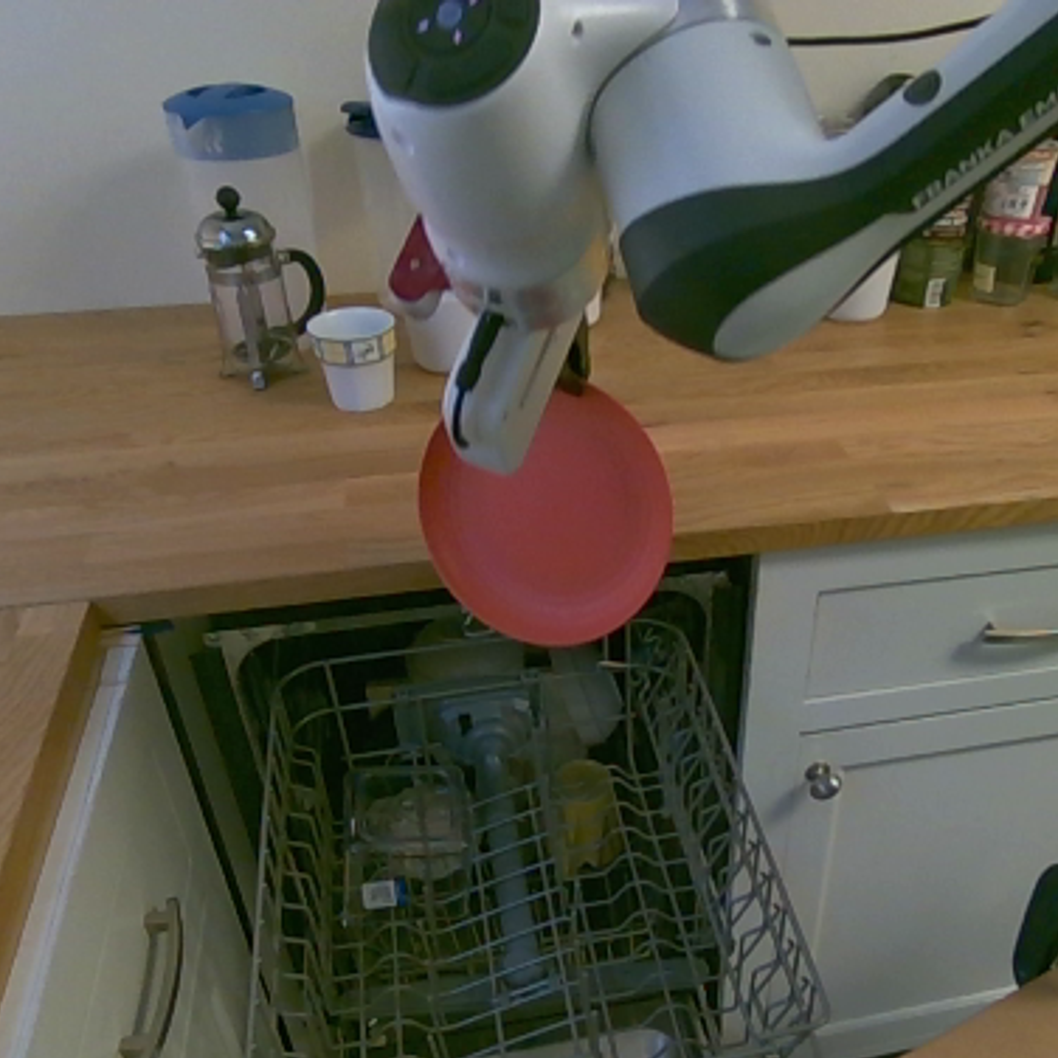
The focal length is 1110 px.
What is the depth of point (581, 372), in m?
0.735
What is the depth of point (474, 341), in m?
0.578
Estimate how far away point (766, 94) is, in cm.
45.1
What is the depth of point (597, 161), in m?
0.479
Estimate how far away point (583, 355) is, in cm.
72.6
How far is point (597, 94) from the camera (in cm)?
46.9
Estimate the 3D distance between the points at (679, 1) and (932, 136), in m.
0.122
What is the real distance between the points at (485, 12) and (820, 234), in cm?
15.3
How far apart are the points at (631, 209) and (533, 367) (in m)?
0.173
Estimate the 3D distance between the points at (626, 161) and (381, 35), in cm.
10.7
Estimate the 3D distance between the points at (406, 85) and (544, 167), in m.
0.064
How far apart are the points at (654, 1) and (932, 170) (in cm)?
13.3
